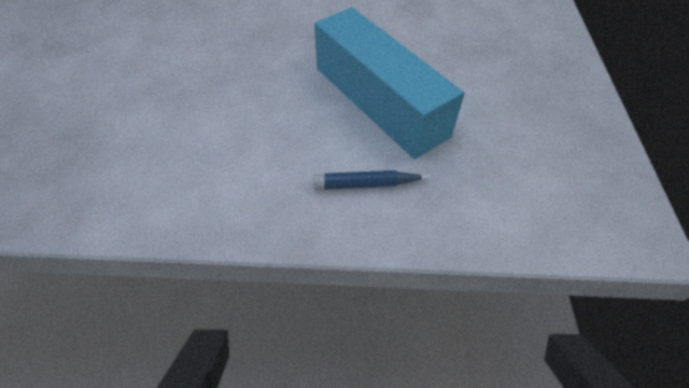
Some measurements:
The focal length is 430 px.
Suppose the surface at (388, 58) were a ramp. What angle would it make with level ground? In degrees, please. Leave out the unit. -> 0
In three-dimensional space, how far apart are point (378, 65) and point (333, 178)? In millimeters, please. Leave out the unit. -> 98
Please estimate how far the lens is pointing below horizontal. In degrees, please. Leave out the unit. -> 54
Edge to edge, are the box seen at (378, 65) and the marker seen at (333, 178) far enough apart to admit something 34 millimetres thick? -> No
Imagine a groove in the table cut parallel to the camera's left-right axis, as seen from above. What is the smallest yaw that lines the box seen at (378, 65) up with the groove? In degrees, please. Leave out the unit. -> 54
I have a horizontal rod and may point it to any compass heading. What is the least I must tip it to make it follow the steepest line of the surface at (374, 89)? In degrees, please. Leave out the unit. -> 90
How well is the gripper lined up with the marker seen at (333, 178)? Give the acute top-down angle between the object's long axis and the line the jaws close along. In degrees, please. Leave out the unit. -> 4
